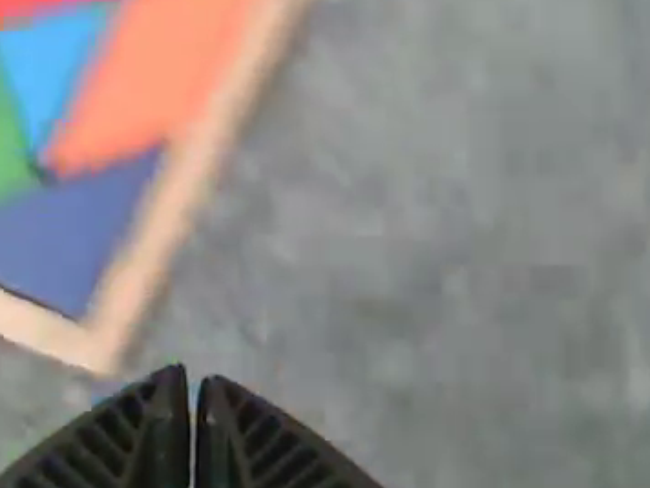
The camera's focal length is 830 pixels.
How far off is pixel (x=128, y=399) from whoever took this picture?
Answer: From where the picture was taken, pixel (x=128, y=399) is about 0.117 m away.
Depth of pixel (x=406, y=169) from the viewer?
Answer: The z-distance from the camera to pixel (x=406, y=169) is 0.220 m.
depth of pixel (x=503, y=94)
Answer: From where the picture was taken, pixel (x=503, y=94) is about 0.225 m away.
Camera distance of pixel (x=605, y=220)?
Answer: In this image, the depth of pixel (x=605, y=220) is roughly 0.232 m.
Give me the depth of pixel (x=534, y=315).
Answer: The camera is separated from pixel (x=534, y=315) by 0.228 m.
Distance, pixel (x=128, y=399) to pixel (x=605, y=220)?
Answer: A straight line from pixel (x=128, y=399) to pixel (x=605, y=220) would be 0.157 m long.
